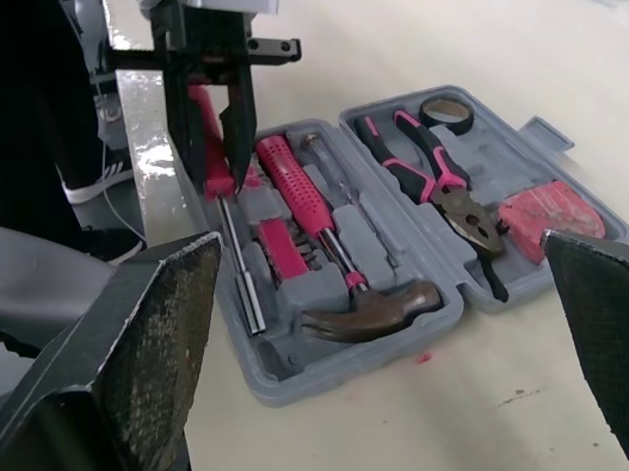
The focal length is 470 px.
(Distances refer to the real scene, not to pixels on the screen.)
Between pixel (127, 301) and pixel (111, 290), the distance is 0.4 cm.
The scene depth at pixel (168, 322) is 7.4 cm.
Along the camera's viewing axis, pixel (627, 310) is 7.1 cm out.
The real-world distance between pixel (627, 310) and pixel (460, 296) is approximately 18.4 cm.
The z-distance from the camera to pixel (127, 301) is 6.6 cm.
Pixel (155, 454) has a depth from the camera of 6.9 cm.
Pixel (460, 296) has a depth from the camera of 25.1 cm.
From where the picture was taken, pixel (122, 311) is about 6.4 cm away.
